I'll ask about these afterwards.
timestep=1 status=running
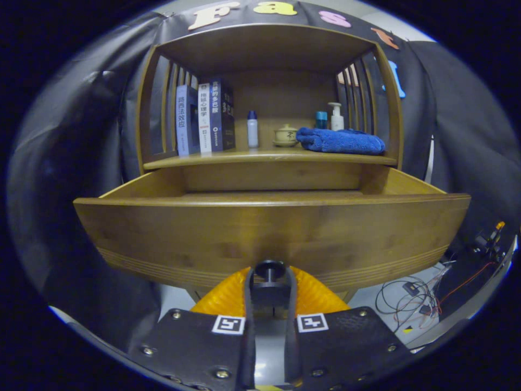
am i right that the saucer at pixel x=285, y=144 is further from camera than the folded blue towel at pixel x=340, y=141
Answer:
yes
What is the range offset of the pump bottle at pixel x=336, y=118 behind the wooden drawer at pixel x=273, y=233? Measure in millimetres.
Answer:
~357 mm
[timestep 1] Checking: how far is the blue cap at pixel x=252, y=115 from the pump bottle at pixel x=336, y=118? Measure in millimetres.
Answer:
~273 mm
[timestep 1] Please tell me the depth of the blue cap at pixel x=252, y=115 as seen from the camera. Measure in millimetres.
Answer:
~506 mm
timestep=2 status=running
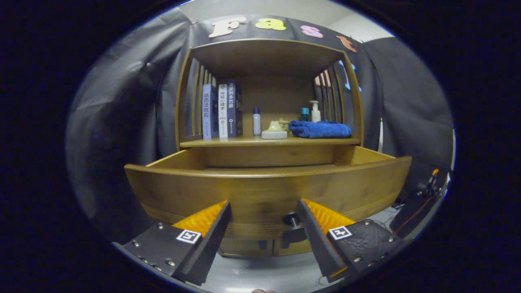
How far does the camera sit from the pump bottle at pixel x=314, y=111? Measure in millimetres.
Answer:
~568 mm
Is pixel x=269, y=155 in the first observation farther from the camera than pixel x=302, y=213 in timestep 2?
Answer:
yes
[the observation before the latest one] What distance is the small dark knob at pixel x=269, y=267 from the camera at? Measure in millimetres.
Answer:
~139 mm
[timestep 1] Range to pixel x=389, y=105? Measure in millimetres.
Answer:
~261 mm
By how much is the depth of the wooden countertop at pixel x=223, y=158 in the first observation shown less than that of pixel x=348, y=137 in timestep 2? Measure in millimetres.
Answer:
85 mm
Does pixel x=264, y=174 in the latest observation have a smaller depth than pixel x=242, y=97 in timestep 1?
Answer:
yes
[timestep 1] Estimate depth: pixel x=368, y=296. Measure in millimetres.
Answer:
~557 mm
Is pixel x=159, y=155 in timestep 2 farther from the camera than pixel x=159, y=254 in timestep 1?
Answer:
yes
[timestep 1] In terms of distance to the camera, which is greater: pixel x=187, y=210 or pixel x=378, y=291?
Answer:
pixel x=378, y=291
